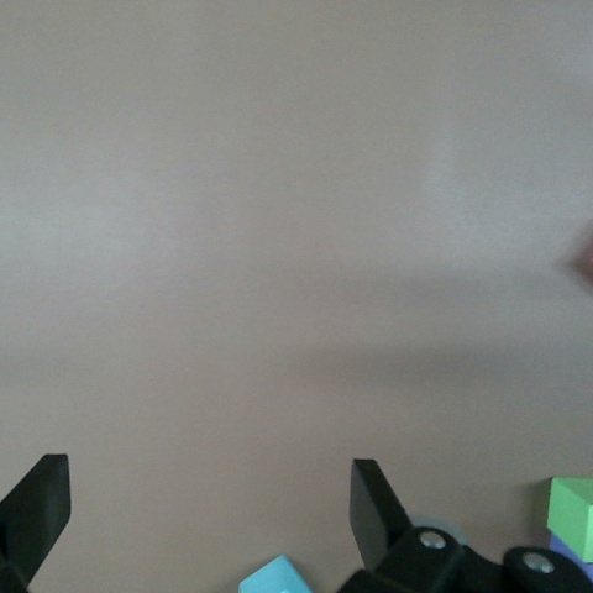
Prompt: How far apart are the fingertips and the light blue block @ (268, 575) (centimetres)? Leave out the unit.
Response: 43.8

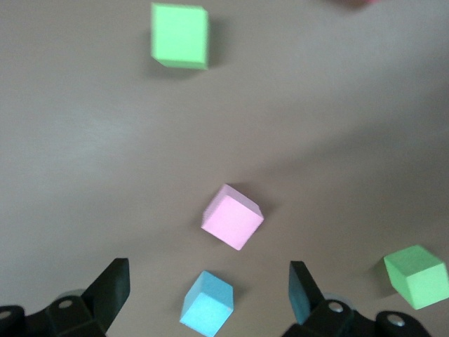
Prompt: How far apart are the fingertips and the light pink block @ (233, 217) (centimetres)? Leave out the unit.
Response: 21.2

